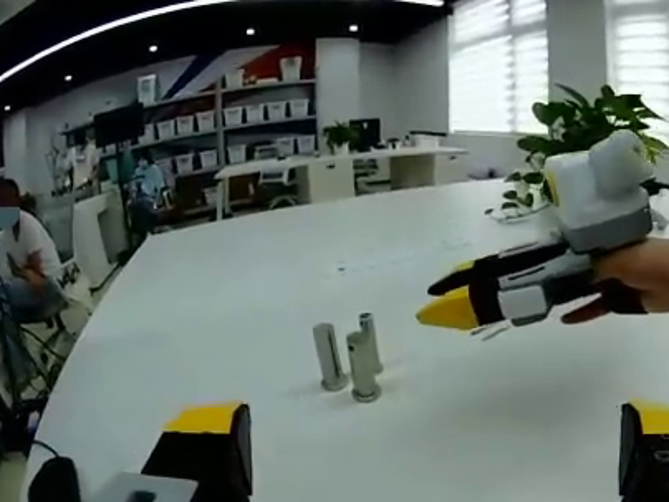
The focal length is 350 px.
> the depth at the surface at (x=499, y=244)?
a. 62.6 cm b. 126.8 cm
a
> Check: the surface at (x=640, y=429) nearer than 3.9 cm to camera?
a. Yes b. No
b
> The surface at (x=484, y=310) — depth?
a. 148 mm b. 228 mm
b
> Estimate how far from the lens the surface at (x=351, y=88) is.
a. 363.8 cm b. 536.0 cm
b
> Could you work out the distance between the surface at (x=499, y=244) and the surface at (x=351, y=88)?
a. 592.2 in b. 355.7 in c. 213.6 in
c
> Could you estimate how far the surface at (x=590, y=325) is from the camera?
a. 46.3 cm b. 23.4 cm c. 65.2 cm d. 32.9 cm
d
